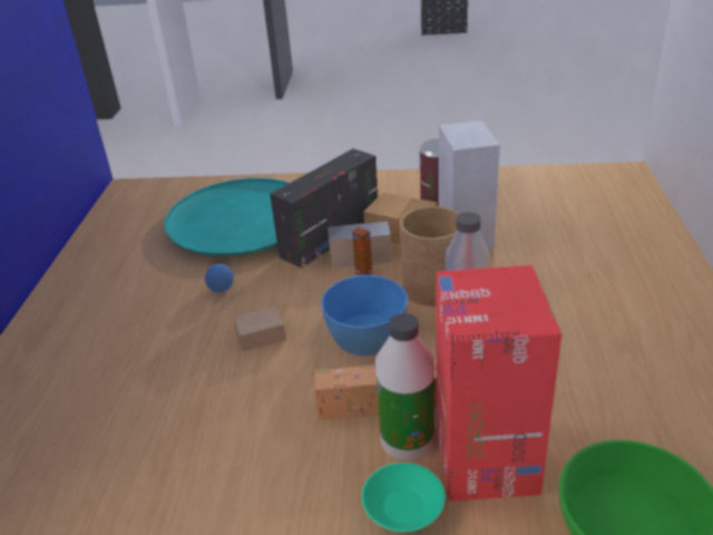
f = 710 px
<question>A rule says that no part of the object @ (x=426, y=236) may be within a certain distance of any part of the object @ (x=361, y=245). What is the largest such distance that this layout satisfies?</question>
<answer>5.3 cm</answer>
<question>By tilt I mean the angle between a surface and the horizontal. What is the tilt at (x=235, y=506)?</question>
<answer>0°</answer>
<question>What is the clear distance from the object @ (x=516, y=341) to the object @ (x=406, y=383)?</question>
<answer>0.4 cm</answer>
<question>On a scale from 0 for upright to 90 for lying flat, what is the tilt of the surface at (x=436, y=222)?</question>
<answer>0°</answer>
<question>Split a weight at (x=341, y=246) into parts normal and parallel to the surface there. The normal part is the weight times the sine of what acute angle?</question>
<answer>0°</answer>
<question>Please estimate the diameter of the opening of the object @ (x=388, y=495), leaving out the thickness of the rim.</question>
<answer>7.9 cm</answer>
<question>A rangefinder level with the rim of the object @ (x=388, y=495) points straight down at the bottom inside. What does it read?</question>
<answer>1.7 cm</answer>
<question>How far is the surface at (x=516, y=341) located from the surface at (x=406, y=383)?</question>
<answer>14.6 cm</answer>
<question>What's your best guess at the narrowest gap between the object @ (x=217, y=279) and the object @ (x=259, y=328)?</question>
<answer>8.8 cm</answer>
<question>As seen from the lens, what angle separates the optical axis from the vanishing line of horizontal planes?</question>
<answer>34°</answer>
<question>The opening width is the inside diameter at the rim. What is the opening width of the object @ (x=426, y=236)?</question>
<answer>8.1 cm</answer>
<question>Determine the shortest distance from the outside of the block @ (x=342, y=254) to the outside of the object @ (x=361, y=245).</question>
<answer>1.1 cm</answer>
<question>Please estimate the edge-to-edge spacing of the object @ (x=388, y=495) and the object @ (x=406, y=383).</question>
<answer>2.2 cm</answer>
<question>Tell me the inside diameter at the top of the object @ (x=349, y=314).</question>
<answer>11.0 cm</answer>
